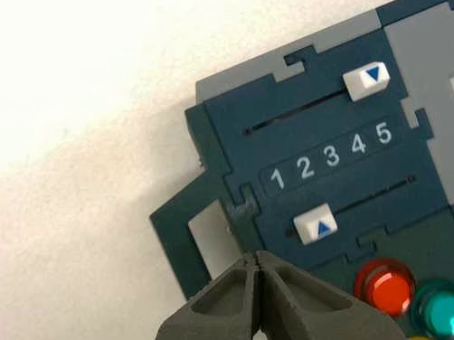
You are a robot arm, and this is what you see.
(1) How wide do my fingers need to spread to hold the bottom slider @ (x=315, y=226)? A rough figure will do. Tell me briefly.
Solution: Best guess: 2 cm.
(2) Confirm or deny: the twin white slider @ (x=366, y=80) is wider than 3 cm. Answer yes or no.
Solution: No
